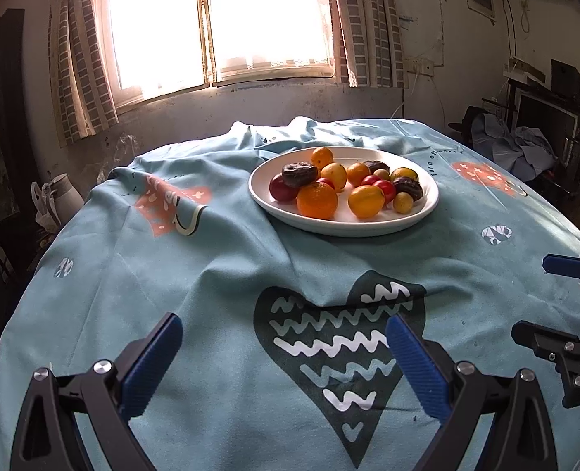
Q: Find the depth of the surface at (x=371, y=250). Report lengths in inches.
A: 9.5 in
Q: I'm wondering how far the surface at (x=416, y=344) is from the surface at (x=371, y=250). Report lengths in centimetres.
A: 16.3 cm
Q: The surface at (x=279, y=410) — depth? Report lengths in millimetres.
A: 133 mm
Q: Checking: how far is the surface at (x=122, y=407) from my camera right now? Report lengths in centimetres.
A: 5.1 cm
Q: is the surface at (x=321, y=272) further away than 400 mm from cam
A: no
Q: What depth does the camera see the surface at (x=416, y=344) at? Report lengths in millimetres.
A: 83 mm
